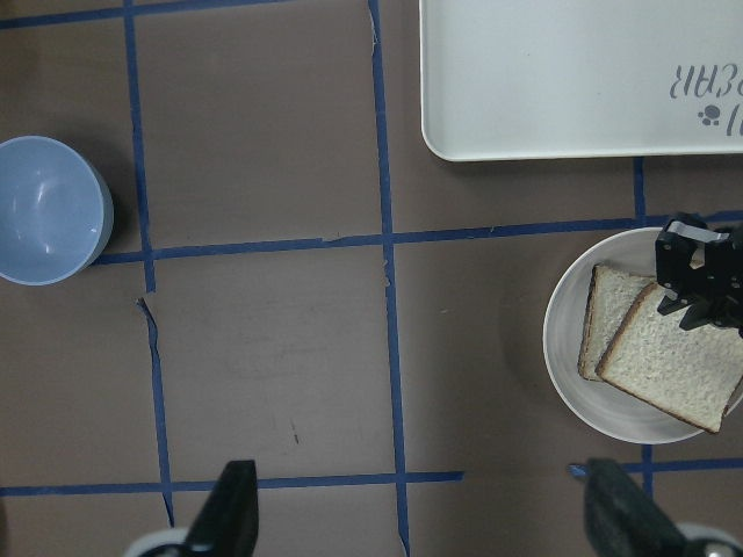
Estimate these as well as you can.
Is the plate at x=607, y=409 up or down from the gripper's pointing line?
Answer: Move the gripper down.
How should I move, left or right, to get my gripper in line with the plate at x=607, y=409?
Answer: Right, that's it.
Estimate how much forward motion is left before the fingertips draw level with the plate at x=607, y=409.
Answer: 35.0 cm forward.
